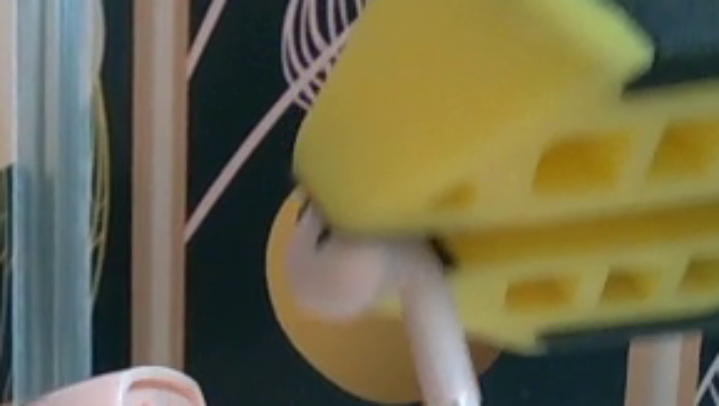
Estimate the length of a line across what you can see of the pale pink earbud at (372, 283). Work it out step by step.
Actual size ≈ 2.9 cm
Edges: (301, 214), (477, 384)
Size in the image = sqrt((477 - 301)^2 + (384 - 214)^2) = 245 px
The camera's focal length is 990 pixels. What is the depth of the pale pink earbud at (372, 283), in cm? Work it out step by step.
Depth = focal length * actual size / size in the image = 990 * 2.9 / 245 = 11.7 cm
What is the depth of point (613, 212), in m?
0.12
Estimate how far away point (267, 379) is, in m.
0.70
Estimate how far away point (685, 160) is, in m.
0.11
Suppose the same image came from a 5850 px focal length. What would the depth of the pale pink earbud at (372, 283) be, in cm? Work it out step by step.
Depth = focal length * actual size / size in the image = 5850 * 2.9 / 245 = 69.2 cm
